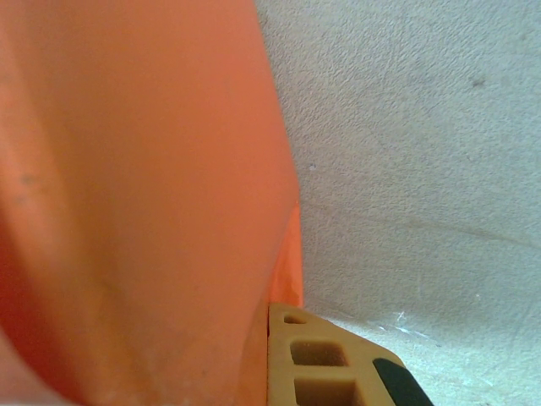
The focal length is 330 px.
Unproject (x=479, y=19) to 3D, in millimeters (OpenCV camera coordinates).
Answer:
(45, -39, 71)

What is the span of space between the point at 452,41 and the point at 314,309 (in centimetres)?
7.9

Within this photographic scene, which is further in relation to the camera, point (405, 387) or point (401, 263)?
point (401, 263)

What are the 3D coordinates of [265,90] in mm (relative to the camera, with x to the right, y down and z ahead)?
(-1, -28, 83)

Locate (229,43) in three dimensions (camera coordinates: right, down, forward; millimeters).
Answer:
(-9, -37, 78)

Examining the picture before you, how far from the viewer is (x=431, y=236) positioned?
85 mm

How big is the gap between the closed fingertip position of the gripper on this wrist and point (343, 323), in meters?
0.022

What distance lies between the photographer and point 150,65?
0.072 meters

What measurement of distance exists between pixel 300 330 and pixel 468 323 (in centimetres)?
4.8

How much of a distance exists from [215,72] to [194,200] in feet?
0.098

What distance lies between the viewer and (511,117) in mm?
74

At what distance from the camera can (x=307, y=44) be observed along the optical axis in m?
0.082

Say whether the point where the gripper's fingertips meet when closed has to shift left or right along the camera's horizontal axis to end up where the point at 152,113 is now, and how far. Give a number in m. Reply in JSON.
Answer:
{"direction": "left", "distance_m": 0.026}

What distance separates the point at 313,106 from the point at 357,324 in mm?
64

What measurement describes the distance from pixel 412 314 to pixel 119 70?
0.313 ft

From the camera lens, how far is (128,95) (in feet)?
0.231

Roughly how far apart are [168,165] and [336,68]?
0.153ft

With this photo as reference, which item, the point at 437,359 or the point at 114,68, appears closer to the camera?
the point at 114,68

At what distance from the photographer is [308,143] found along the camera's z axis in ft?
0.289

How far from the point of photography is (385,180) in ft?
0.279

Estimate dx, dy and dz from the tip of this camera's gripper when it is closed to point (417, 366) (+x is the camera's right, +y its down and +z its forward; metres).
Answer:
(0.042, 0.014, 0.002)

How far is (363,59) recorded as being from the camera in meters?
0.079

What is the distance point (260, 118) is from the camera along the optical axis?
8.2cm
